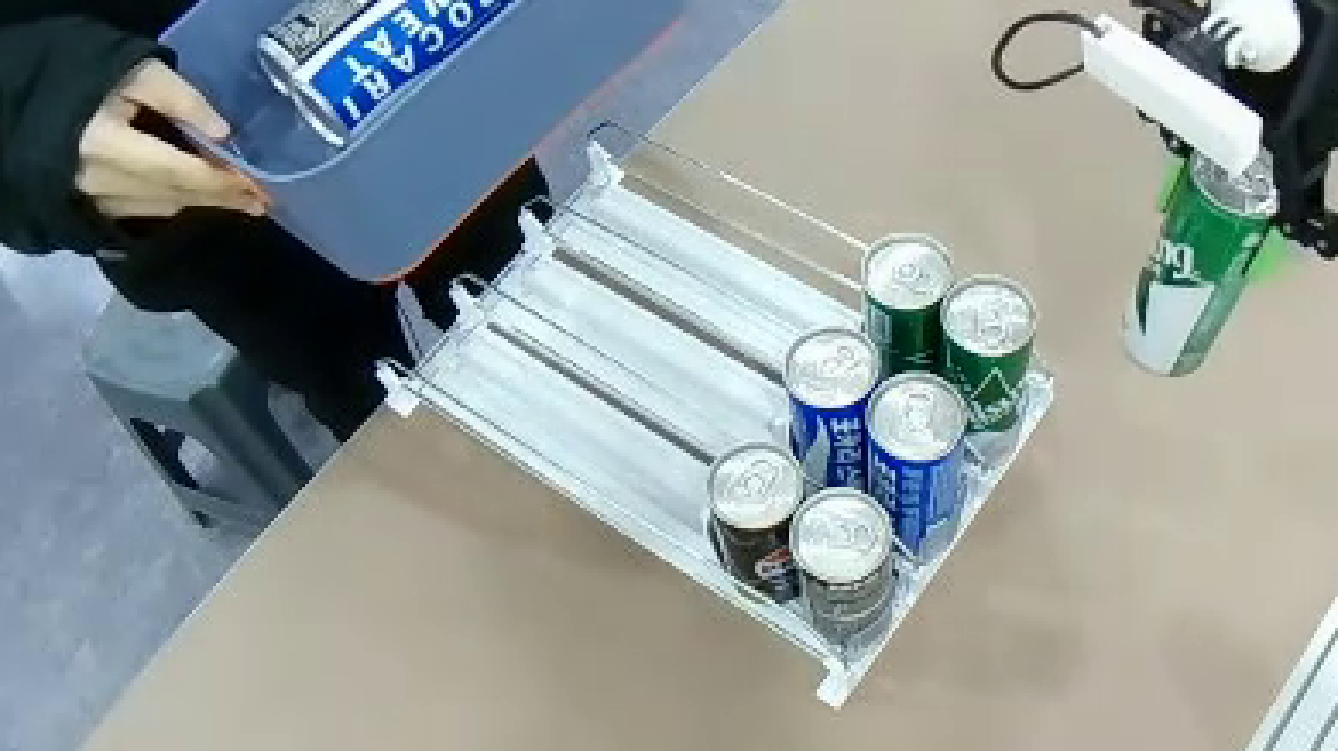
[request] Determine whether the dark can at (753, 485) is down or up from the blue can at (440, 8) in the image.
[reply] down
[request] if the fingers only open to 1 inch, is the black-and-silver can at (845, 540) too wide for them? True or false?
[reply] true
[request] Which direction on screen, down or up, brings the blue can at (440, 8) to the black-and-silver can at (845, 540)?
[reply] down
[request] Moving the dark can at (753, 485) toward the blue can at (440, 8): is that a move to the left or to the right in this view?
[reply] left
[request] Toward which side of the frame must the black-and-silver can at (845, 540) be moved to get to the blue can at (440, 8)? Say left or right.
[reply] left
